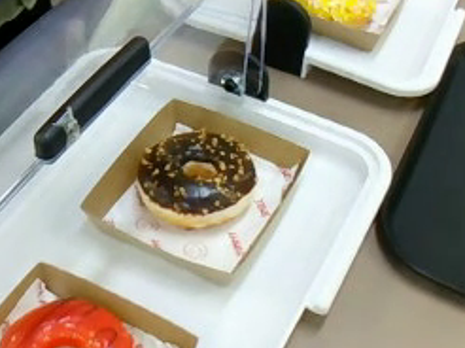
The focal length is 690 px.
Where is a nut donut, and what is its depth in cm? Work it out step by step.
Pixel: (195, 178)
Opposite edges: (138, 179), (256, 179)
Size in pixels = 256 - 138 = 118 px
Real size: about 9.2 cm
Distance from the camera = focal length * real size / size in pixels = 690 * 9.2 / 118 = 53.8 cm
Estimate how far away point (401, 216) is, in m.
0.54
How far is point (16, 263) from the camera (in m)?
0.52
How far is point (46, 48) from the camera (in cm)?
37.6
